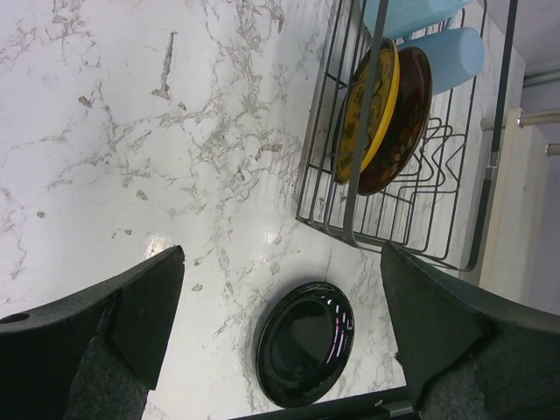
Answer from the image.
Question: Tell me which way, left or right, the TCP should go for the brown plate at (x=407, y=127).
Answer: right

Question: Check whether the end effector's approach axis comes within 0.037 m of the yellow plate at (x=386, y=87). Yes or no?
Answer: no

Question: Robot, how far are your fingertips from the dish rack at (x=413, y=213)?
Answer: 0.448 m

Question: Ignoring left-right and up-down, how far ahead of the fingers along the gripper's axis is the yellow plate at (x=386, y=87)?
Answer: 0.182 m

